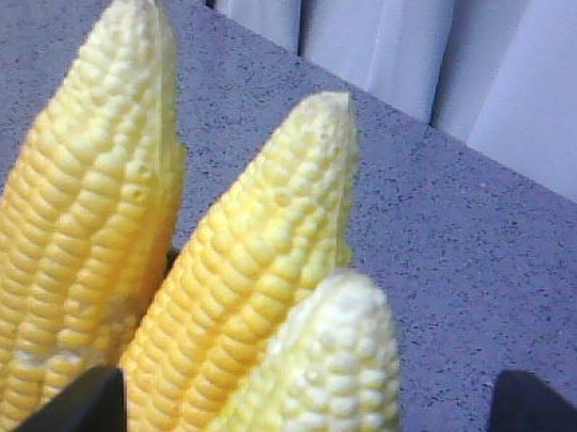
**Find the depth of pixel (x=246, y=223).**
About 15.3 cm.

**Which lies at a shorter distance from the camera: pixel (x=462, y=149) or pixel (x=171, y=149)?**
Pixel (x=171, y=149).

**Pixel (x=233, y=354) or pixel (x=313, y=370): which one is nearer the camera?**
Pixel (x=313, y=370).

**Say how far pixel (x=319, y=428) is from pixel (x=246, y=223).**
About 5.5 cm.

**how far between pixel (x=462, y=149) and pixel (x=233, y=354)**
About 37.2 cm.

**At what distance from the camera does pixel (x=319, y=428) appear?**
About 11.0 cm.

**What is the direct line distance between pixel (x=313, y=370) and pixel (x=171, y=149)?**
About 8.3 cm.

